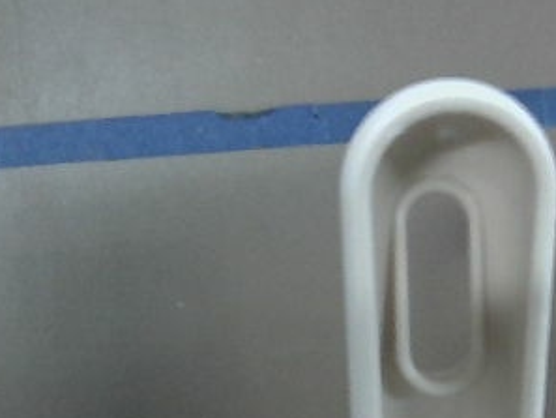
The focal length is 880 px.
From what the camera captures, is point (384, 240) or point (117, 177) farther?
point (117, 177)

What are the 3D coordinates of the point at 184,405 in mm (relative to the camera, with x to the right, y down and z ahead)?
(-23, 48, 216)

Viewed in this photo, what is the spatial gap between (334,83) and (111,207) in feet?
0.202

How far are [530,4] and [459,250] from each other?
6.3 cm

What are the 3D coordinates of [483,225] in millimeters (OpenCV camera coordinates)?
(35, 3, 146)

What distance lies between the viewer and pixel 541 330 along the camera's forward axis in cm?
13.9

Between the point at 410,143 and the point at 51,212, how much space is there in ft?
0.373

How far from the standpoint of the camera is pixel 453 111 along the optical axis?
130mm

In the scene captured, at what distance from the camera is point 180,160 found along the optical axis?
217mm

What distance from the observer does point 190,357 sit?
0.710 ft

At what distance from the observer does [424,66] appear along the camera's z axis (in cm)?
21.4

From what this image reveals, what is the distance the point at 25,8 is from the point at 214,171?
0.059 m

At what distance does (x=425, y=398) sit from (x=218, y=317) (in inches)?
3.01

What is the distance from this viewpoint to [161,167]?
218 millimetres

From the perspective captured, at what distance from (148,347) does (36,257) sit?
0.113ft

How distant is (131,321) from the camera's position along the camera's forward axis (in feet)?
0.714

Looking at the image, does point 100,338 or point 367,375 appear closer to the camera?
point 367,375

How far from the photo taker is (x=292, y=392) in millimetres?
215

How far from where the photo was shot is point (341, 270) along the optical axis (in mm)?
211

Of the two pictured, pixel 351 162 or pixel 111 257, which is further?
pixel 111 257

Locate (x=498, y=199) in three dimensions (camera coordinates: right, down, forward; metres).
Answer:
(0.036, -0.002, 0.142)
